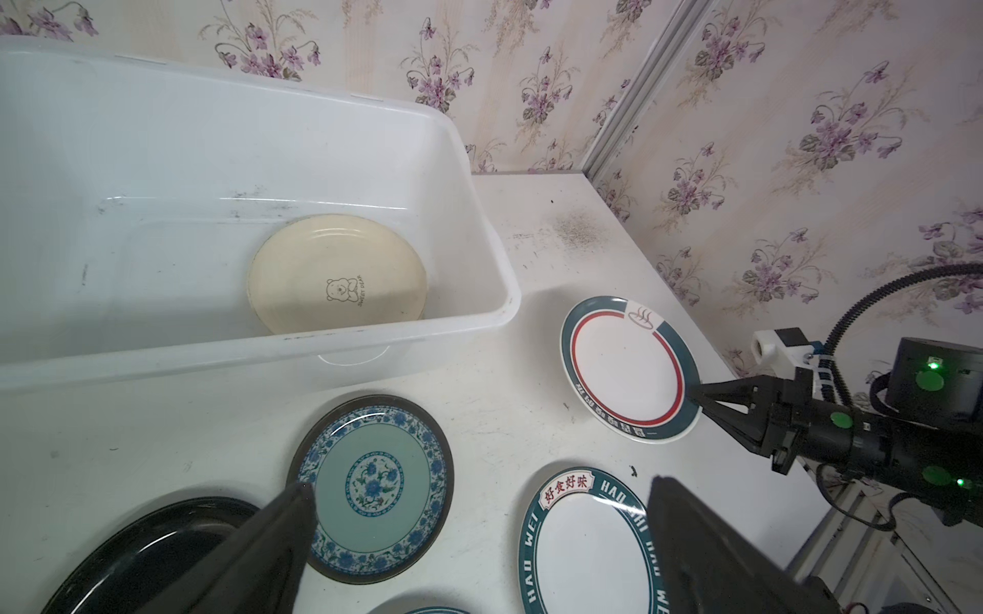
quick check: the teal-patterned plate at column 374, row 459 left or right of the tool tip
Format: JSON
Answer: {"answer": "left"}
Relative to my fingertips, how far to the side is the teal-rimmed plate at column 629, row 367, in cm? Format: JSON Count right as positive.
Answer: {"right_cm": 18.8}
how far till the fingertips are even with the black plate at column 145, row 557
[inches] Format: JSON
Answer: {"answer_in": 3.3}
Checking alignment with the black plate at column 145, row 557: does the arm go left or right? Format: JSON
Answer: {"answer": "left"}
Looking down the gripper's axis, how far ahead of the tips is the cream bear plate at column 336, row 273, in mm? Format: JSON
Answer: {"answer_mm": 328}
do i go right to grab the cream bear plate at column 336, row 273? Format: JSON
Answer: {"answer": false}
